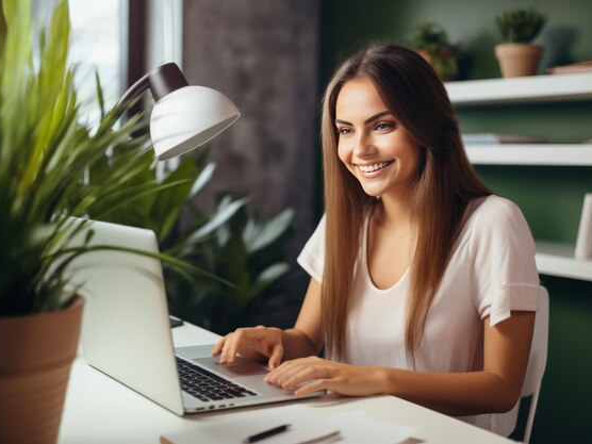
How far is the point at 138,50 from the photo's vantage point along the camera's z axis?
3.43 metres

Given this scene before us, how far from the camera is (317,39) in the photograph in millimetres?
3845

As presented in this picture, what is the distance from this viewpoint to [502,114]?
3.05 m

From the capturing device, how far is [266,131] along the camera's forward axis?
366cm

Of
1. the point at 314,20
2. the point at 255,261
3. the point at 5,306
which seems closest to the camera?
the point at 5,306

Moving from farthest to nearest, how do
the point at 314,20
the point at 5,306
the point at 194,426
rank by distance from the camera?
the point at 314,20
the point at 194,426
the point at 5,306

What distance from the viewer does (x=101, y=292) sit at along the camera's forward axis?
1.24 meters

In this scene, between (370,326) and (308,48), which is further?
(308,48)

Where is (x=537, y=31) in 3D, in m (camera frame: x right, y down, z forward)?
(0.87, -0.68, 2.76)

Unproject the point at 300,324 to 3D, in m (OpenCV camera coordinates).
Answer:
(0.01, 0.25, 1.88)

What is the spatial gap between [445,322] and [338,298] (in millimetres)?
257

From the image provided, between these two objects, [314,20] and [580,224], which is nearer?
[580,224]

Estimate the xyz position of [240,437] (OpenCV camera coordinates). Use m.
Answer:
(-0.08, 0.30, 1.08)

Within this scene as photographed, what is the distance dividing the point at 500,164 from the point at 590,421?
3.37 feet

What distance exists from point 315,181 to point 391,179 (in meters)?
2.17

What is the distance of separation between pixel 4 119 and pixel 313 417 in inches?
25.3

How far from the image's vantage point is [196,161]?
3.24m

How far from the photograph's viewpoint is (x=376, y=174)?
175cm

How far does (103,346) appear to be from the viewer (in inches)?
52.9

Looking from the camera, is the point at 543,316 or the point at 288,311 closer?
the point at 543,316

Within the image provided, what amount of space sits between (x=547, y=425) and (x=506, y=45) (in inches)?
56.5

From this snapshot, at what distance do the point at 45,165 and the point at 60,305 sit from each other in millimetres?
156

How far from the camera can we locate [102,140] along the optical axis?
2.62ft
